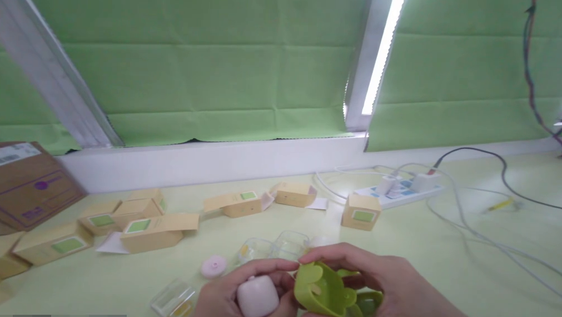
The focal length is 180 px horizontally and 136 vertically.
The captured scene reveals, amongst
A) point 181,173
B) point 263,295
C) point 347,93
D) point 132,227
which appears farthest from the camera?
point 347,93

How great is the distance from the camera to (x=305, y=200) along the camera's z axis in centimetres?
38.5

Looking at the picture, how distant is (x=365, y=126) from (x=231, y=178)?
49.9 cm

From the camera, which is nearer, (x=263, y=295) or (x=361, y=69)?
(x=263, y=295)

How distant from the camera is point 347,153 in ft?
1.896

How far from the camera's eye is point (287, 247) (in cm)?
28.8

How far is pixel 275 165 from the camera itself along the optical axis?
544mm

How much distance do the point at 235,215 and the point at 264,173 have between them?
0.209 m

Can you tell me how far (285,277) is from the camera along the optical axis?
16.5cm

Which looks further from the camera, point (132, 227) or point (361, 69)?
point (361, 69)

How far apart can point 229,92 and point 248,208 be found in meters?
0.435

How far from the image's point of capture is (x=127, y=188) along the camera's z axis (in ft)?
1.605

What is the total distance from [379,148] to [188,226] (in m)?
0.595

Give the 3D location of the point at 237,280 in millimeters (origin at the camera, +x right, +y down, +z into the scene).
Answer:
(-38, 143, 142)

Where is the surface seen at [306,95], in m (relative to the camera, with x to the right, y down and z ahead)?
(0.076, -0.251, 0.602)

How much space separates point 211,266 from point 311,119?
559mm

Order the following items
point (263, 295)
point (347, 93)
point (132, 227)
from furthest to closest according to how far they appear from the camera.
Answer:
point (347, 93) → point (132, 227) → point (263, 295)

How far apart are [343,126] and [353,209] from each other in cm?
41.1

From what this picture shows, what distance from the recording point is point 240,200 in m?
0.363

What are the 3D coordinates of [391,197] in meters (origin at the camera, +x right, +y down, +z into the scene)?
(0.244, 0.114, 0.406)

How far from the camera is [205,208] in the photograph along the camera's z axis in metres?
0.356

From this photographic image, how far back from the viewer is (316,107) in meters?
0.613

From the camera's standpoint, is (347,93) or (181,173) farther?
(347,93)
